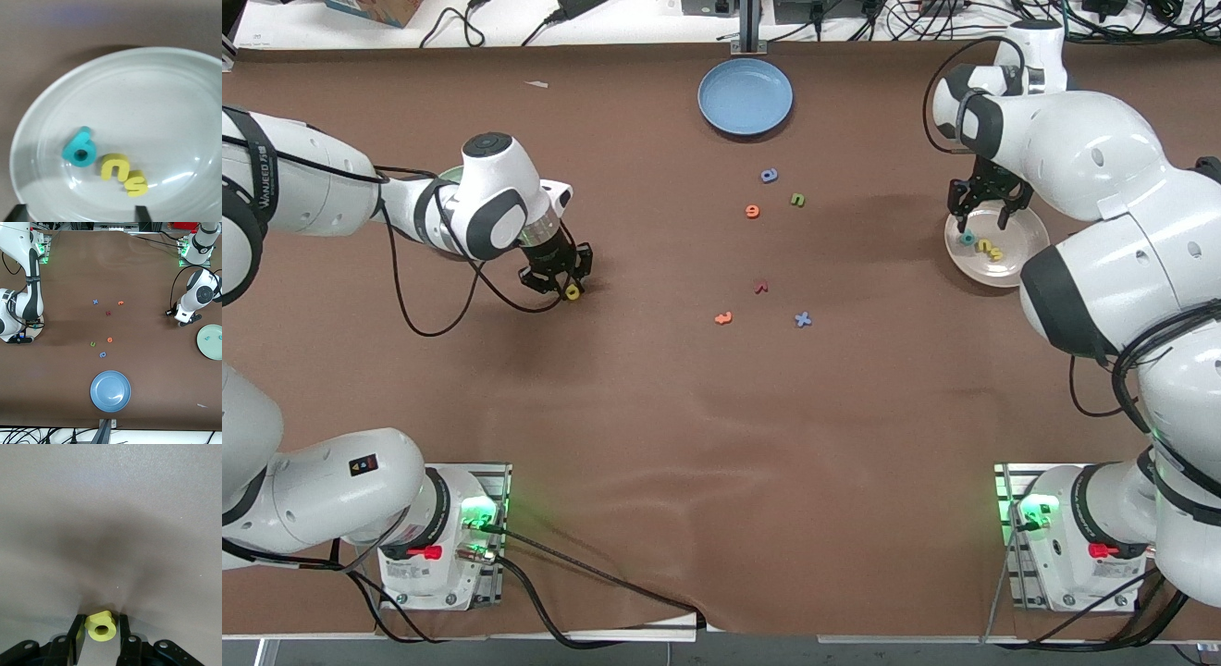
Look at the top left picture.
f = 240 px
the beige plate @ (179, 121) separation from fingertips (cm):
10
